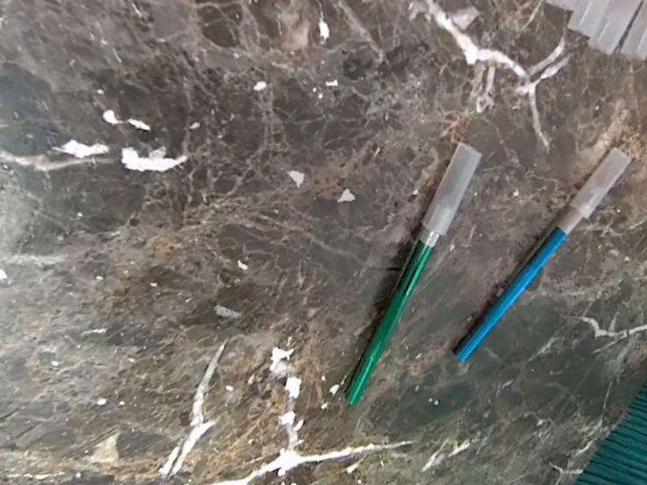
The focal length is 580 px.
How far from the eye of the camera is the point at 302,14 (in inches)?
7.64

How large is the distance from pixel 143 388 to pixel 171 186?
8.7 cm

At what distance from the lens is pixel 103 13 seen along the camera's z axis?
0.538 feet

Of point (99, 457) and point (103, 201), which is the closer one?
point (103, 201)

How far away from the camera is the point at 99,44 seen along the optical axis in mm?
168

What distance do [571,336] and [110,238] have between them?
1.163 feet

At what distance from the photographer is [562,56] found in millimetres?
273

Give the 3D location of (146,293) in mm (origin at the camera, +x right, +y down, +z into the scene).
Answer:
(-65, 17, 222)

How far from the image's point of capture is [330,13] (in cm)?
19.9

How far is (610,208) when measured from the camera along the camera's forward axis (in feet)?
1.215

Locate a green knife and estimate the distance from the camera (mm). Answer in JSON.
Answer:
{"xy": [389, 316], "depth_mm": 297}

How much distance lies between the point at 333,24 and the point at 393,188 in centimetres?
8.1

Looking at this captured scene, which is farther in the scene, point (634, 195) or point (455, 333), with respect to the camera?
point (634, 195)

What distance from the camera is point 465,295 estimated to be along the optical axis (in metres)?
0.336

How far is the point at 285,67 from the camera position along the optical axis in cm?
20.2

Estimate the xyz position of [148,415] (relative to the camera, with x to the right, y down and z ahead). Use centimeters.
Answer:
(-7.3, 6.7, 25.6)

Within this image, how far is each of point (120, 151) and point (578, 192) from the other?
26.5 cm
